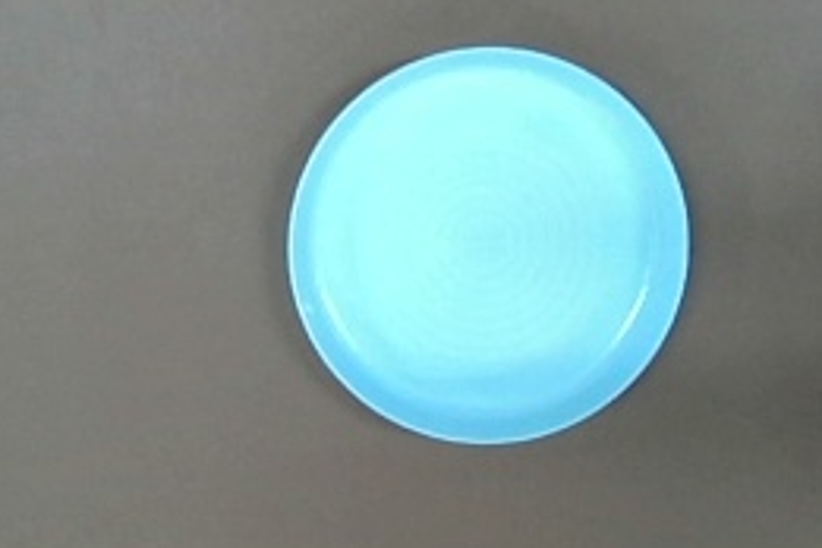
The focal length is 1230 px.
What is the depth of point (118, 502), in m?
0.60
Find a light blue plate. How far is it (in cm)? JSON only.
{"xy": [489, 247], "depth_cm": 58.1}
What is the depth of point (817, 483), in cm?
59.5
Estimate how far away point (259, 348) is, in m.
0.59
